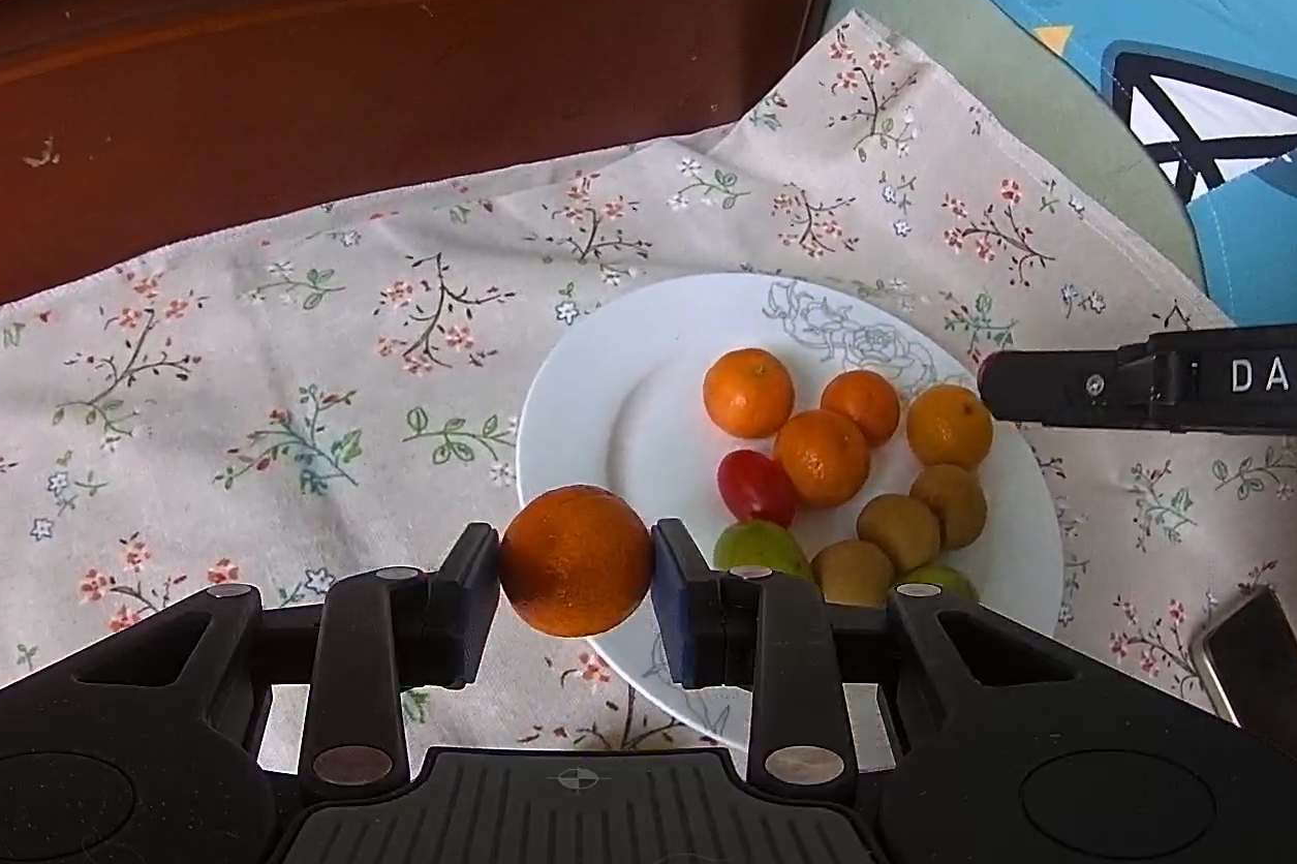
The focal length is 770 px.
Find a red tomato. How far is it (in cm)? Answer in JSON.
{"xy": [754, 487], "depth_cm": 23.8}
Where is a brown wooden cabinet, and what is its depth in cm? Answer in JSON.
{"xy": [332, 53], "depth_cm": 27.2}
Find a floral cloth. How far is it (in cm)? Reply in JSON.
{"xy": [164, 386], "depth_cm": 25.4}
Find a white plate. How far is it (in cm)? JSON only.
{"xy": [579, 386], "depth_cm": 26.9}
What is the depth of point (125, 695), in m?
0.065
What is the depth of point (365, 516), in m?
0.235
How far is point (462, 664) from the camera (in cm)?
10.4
